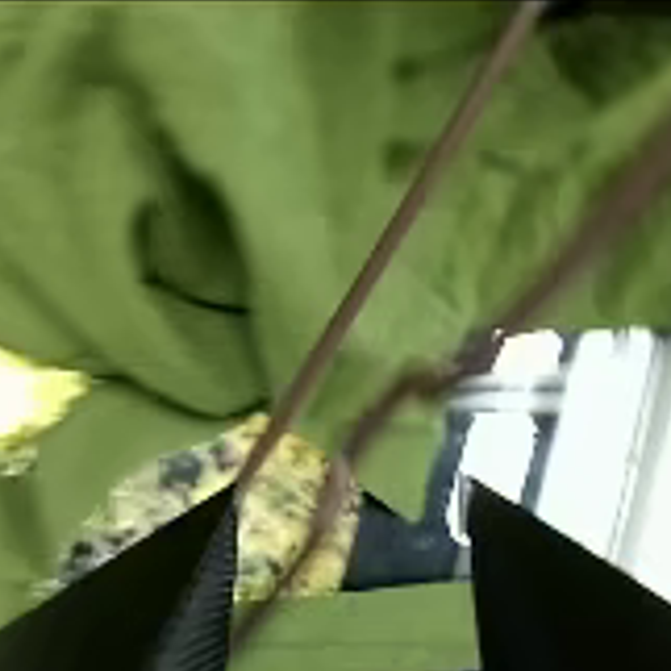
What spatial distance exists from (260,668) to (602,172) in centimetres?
21.5

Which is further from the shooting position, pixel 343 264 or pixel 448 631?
pixel 448 631

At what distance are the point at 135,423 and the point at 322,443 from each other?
0.242 feet

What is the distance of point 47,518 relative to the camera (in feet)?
0.93

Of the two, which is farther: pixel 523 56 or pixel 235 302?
pixel 523 56

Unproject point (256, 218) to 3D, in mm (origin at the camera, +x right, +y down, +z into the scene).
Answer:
(-17, -26, 221)

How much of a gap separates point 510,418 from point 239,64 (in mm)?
186

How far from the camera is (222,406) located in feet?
0.84

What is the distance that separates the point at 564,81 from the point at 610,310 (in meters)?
0.09

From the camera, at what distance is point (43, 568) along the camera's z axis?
0.946ft

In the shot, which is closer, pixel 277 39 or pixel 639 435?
pixel 277 39

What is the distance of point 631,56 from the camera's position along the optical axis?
0.36 meters

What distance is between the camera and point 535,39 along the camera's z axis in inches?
13.93

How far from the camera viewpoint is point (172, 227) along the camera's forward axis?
0.24 m

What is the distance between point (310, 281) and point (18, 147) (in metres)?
0.08

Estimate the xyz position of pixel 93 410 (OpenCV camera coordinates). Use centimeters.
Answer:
(-6.6, 2.0, 27.2)

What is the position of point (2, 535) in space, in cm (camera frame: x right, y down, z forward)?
(-9.5, 5.7, 28.3)

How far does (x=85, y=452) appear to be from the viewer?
0.904ft

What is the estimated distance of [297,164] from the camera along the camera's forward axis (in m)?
0.23

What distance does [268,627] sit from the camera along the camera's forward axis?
321mm
